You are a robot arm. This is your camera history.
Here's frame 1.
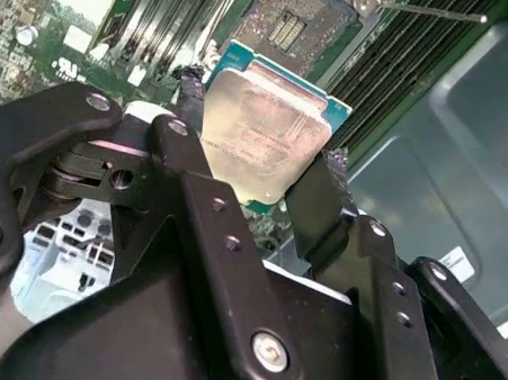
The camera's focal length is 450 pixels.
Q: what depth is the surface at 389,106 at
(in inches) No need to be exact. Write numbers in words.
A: Eleven inches.
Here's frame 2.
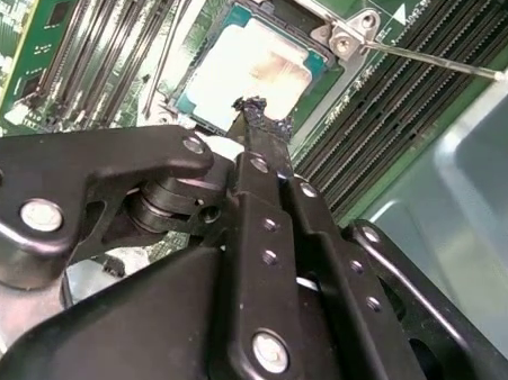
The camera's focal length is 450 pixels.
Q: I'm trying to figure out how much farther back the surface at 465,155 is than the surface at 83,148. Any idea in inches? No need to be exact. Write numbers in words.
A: Four inches.
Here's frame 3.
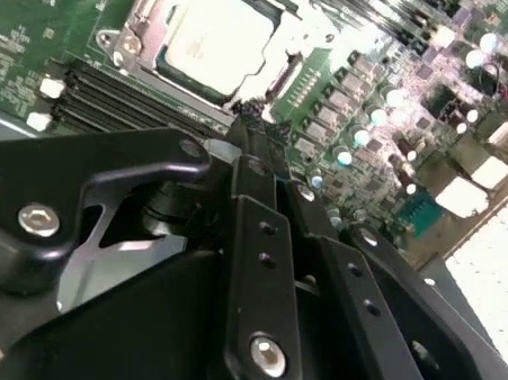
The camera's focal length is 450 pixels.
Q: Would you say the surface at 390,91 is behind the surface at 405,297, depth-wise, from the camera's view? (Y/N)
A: Y.
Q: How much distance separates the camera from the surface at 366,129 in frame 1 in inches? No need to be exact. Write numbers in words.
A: Eleven inches.
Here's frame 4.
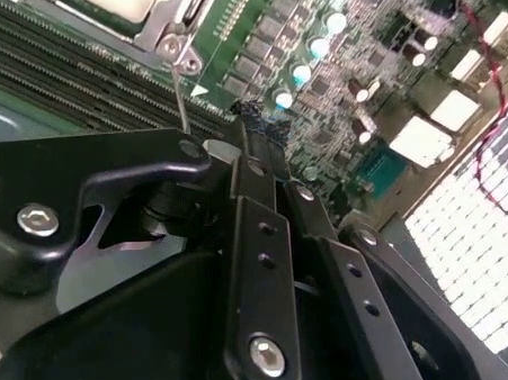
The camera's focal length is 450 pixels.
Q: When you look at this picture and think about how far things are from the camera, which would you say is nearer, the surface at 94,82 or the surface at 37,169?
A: The surface at 37,169.
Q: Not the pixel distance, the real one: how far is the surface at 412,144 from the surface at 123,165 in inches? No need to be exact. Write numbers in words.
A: Six inches.
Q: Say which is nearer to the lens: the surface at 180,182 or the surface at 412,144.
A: The surface at 180,182.
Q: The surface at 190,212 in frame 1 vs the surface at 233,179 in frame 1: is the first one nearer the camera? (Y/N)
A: Y.
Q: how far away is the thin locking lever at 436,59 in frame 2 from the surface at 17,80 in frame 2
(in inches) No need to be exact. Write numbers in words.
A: Seven inches.
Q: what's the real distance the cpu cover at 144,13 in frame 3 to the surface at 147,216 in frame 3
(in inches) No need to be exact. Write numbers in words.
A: Five inches.
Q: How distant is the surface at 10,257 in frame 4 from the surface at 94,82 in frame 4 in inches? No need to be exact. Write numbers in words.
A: Six inches.
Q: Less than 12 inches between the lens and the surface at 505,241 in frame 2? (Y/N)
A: Y.
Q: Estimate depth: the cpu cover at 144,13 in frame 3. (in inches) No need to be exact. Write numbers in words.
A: Eight inches.
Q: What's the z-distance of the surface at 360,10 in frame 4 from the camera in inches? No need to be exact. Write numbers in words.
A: Eight inches.
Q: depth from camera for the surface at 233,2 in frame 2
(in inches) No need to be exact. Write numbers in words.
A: Seven inches.
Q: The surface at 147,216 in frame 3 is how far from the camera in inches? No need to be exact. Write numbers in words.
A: Four inches.
